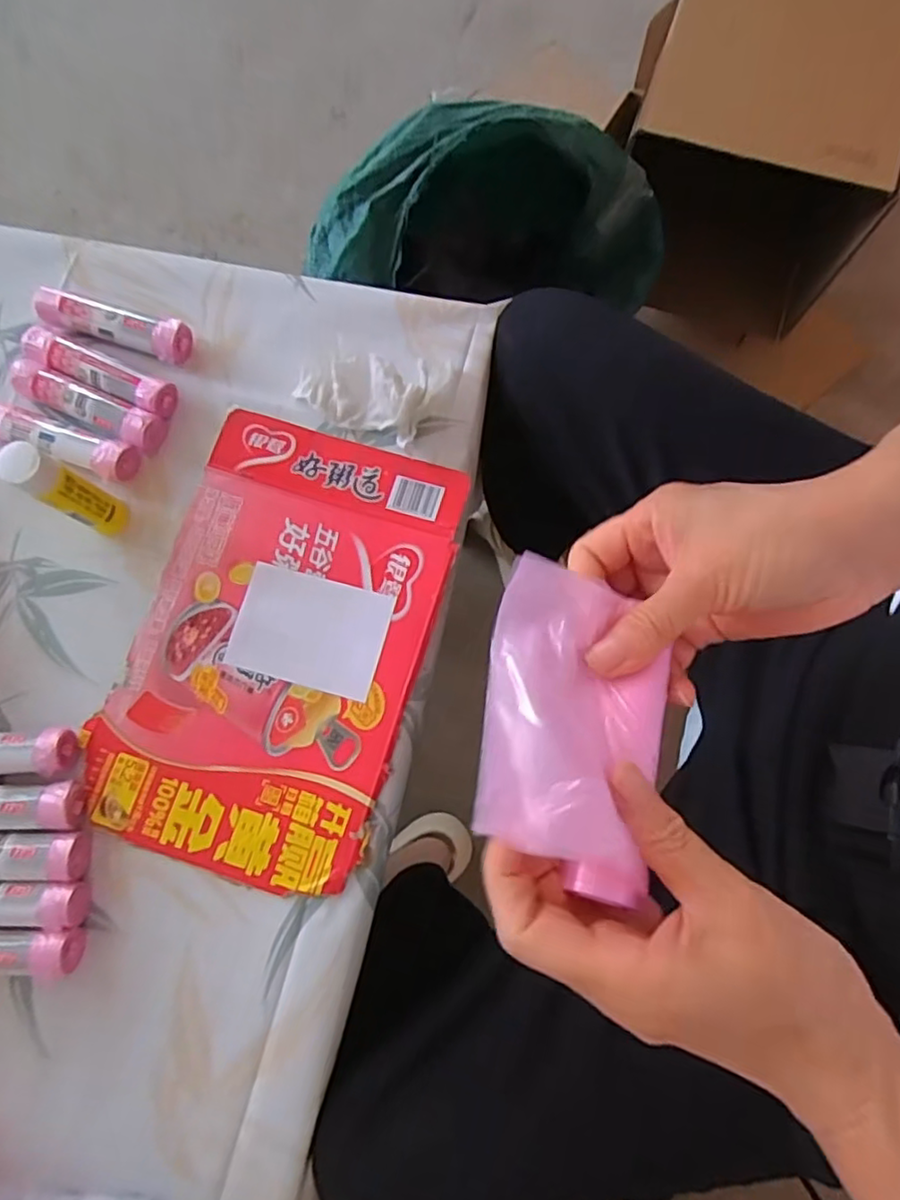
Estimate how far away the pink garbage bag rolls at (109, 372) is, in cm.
50.0
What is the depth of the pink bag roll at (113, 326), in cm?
50.9
